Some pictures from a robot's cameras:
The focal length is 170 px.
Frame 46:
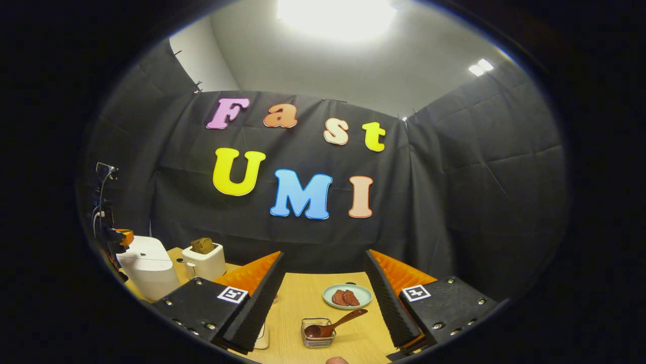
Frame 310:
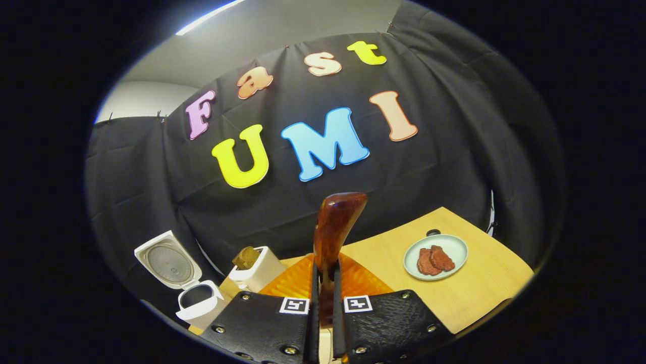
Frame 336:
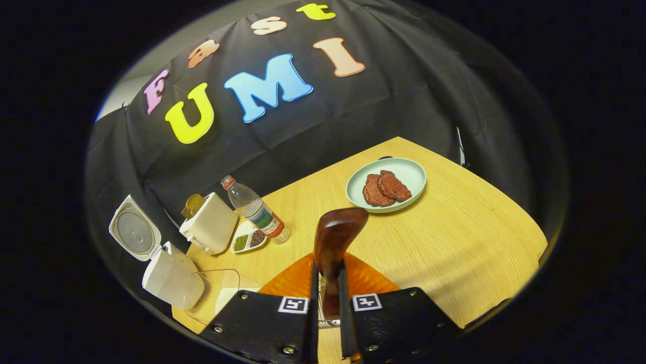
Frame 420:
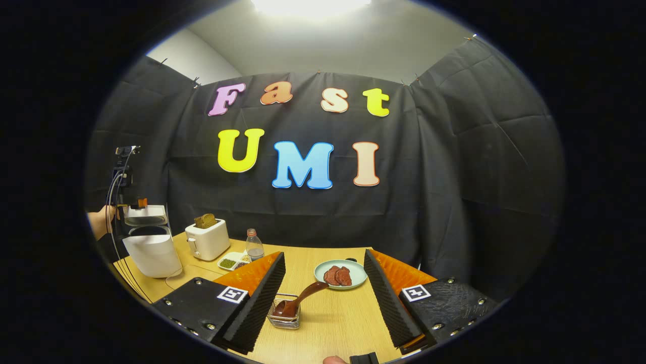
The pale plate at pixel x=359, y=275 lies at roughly 0.493 metres from the camera.
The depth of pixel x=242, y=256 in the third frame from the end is 0.452 metres.
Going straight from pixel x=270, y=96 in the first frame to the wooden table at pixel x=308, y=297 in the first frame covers 1.440 metres.
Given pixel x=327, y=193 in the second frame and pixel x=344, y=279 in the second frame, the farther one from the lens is pixel x=327, y=193 in the second frame.
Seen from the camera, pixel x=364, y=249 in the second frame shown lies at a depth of 0.586 metres.
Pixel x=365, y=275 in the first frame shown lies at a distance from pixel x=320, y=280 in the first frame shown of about 0.251 metres.
